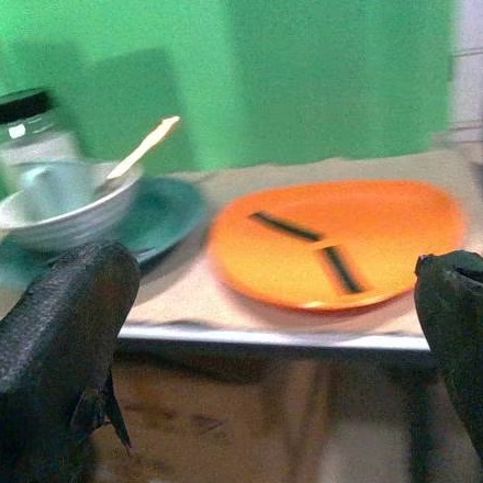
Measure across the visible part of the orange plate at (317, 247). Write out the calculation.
True span ≈ 21.2 cm
Endpoints: (212, 259), (463, 231)
Span in the image = √((463 - 212)² + (259 - 231)²) = 253 px
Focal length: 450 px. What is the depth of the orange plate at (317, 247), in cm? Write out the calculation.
Depth = focal length · true span / span in the image = 450 · 21.2 / 253 = 37.7 cm
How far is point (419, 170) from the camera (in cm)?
50.2
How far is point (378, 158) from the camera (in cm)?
55.2
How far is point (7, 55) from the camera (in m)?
0.62
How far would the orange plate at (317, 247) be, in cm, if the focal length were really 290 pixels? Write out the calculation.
Depth = focal length · true span / span in the image = 290 · 21.2 / 253 = 24.3 cm
